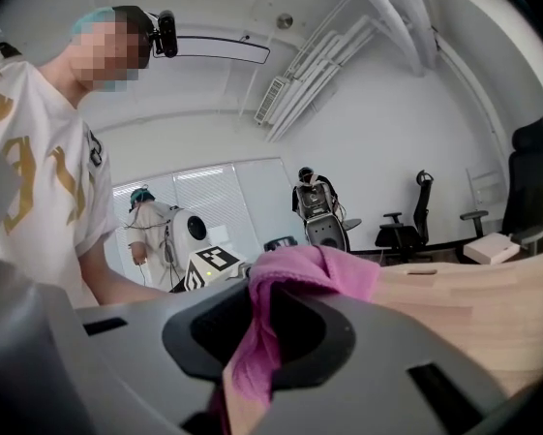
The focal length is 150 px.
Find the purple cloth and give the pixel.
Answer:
(310, 272)

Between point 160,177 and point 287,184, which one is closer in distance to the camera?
point 160,177

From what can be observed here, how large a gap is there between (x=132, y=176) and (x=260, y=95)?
2698 mm

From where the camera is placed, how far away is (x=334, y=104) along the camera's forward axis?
1860mm

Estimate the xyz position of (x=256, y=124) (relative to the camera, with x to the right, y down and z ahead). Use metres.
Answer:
(-0.321, -2.038, 2.837)

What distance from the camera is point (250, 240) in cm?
246.7

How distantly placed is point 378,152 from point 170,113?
3475 mm

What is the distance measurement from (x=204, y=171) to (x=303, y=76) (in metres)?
2.20

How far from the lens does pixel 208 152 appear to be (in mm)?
2365

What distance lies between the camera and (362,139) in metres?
1.73

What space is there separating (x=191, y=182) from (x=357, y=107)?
283.1 cm

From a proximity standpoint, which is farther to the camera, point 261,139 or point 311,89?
point 261,139

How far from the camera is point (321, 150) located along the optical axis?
235.2 centimetres

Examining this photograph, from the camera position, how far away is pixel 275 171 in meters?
2.87

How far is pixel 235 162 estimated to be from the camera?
101.20 inches

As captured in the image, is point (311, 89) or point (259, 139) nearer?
point (311, 89)

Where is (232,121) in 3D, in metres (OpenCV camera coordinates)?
(-0.795, -2.006, 2.632)

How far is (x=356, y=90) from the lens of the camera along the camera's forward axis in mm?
1496
